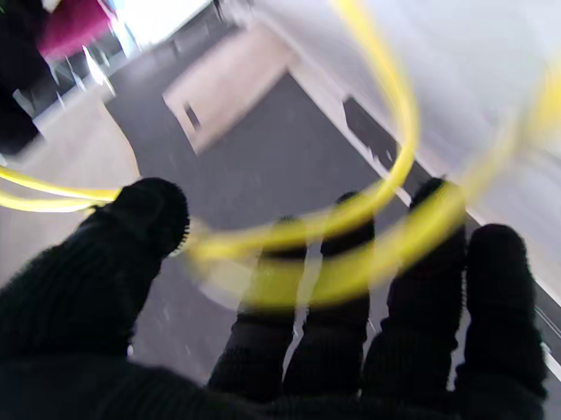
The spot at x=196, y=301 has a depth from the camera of 62.2 cm.
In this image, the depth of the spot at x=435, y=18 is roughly 22.7 cm.
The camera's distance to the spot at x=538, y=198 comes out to 27.7 cm.
